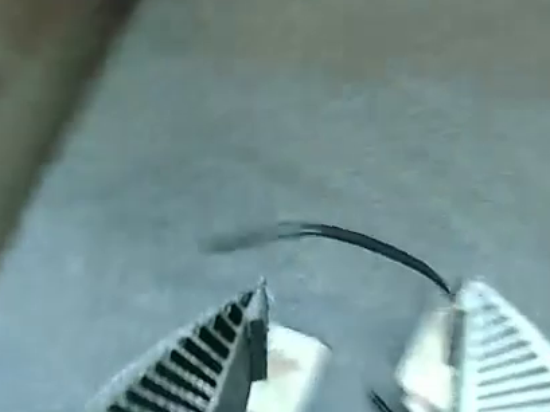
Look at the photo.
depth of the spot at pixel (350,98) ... 42 centimeters.
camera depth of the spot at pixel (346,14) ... 46 centimeters.
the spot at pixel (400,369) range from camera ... 33 centimeters.
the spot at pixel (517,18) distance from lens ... 41 centimeters.
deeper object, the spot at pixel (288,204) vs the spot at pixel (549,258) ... The spot at pixel (288,204).
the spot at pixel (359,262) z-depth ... 37 centimeters.
